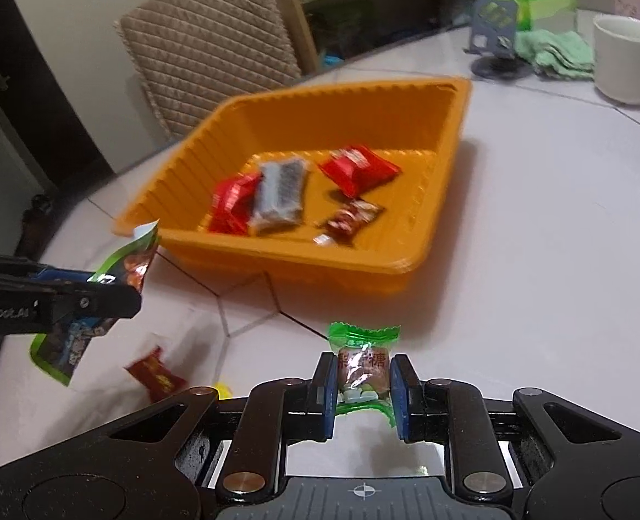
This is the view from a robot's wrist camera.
Between the point at (x=431, y=402) and the point at (x=452, y=33), the one more in the foreground is the point at (x=431, y=402).
Between the point at (x=73, y=134) and the point at (x=170, y=11), the one more in the foreground is the point at (x=170, y=11).
Between the point at (x=329, y=6) and the point at (x=253, y=216), the one more in the foreground is the point at (x=253, y=216).
Between the point at (x=253, y=216) and the point at (x=431, y=402), the distance is 285 mm.
As the crow flies, the point at (x=73, y=134) to the point at (x=452, y=33) is 2822 mm.
The estimated depth of the point at (x=431, y=319) from the camera is 258 mm.
As the crow flies, the point at (x=170, y=11) to the point at (x=329, y=6) is 552 mm.
